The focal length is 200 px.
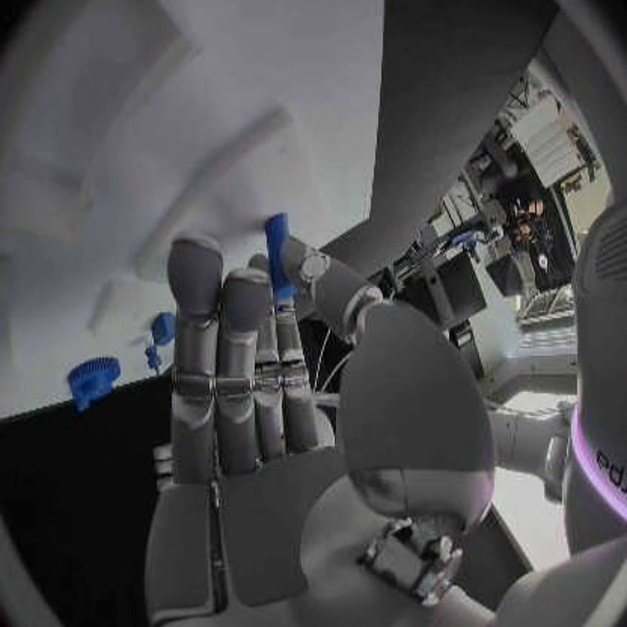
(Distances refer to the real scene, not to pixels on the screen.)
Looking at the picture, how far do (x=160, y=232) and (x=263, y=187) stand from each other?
59mm

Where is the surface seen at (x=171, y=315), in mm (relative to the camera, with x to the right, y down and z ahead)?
(-122, 0, 151)

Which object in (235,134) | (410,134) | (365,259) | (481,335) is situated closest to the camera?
(235,134)

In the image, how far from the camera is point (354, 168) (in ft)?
0.419

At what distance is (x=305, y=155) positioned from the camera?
10.0 cm

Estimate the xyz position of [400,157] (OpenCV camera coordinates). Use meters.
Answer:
(0.070, -0.105, 0.143)

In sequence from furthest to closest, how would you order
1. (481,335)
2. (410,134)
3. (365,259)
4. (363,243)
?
(481,335)
(365,259)
(363,243)
(410,134)

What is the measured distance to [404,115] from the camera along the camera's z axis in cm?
10.1

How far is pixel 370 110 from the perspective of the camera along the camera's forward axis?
8.7cm

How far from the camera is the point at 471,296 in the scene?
0.969 m

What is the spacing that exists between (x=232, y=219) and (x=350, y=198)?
9.8 centimetres

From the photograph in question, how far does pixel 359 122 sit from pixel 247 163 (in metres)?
0.062

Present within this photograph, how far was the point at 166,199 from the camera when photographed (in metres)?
0.075

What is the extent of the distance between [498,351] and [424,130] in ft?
14.498

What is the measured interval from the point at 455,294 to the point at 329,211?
118.1 cm

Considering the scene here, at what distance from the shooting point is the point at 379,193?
0.185 meters

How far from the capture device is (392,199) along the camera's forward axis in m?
0.208

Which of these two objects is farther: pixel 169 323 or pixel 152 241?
pixel 169 323

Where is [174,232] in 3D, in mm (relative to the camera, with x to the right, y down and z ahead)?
(-76, -37, 95)

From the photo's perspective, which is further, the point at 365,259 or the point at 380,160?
the point at 365,259

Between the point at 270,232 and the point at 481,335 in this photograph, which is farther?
the point at 481,335

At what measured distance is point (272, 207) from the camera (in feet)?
0.409

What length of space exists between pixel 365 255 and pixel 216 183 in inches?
12.49
